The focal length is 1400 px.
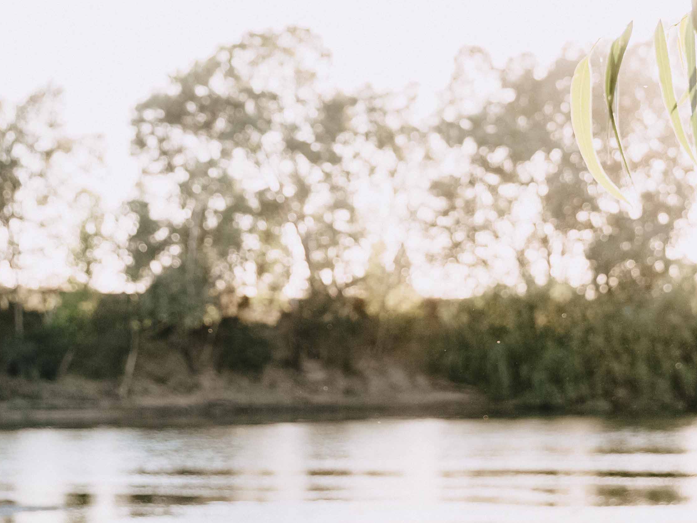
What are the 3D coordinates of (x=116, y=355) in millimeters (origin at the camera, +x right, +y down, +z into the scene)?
(-6411, 2584, 39030)

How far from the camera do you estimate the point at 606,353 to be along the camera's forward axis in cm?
3802

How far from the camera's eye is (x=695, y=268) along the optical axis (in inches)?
1554

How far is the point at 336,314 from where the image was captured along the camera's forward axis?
40510 mm

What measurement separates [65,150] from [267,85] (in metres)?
5.94

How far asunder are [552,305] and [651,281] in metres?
3.21

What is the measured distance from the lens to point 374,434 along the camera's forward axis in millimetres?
27999

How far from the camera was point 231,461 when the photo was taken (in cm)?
2170

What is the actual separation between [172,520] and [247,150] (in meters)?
25.6

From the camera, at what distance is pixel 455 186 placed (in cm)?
4102

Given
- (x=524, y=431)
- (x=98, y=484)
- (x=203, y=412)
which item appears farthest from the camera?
(x=203, y=412)

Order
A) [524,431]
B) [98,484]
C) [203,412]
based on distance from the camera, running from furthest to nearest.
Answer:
[203,412]
[524,431]
[98,484]

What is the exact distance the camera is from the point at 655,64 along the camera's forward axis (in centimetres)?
277

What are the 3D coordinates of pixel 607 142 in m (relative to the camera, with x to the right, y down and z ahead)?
(7.05, -3.25, 37.80)

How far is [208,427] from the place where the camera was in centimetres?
3049

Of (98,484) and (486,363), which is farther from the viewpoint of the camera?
(486,363)

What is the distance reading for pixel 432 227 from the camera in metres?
41.5

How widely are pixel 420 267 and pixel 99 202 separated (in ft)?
31.9

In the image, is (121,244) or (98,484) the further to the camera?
(121,244)

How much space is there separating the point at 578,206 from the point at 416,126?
529 cm

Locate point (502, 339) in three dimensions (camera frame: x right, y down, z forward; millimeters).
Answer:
(4356, 2189, 39340)

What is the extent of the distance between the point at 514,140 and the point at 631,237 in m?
4.42
